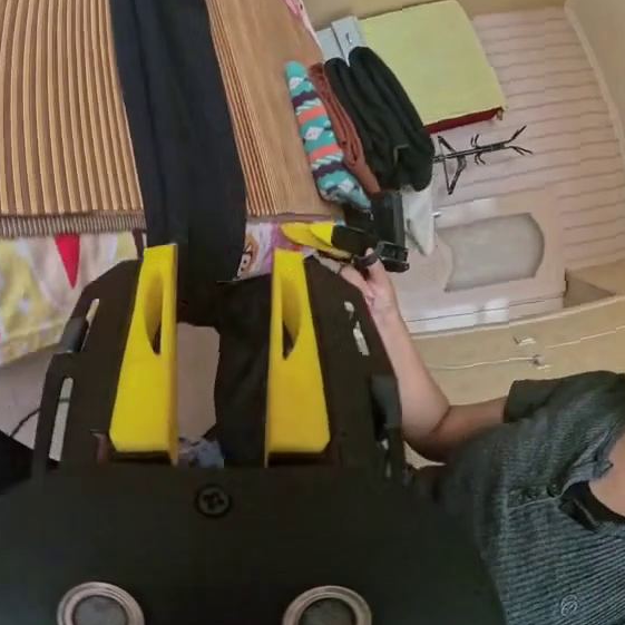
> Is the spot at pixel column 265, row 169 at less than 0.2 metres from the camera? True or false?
False.
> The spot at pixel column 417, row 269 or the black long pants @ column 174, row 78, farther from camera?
The spot at pixel column 417, row 269.
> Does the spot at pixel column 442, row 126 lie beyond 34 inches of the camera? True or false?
True.
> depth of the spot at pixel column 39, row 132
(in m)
0.116 metres.
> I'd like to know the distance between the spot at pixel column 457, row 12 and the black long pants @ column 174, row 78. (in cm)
276.4 centimetres.
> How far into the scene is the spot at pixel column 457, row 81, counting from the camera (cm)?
181.8 centimetres.
